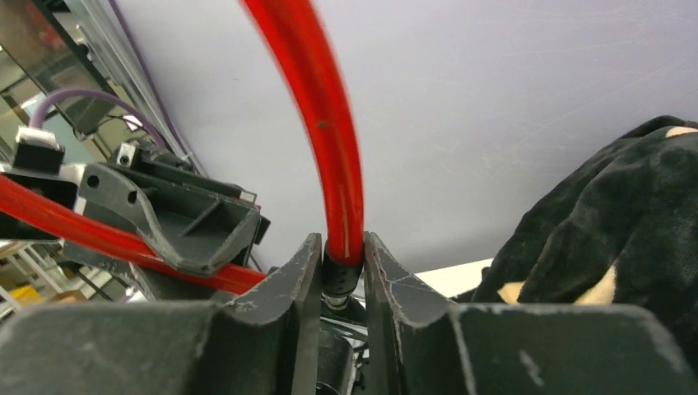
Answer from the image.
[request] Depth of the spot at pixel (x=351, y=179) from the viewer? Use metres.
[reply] 0.099 m
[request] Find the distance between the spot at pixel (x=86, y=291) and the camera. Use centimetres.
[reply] 345.1 cm
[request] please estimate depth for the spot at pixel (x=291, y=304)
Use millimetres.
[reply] 75 mm
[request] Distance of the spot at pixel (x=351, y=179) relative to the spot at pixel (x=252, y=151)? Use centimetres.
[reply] 58.4 cm
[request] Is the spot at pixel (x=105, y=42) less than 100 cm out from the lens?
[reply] yes
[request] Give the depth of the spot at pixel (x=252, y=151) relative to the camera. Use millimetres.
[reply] 651 mm
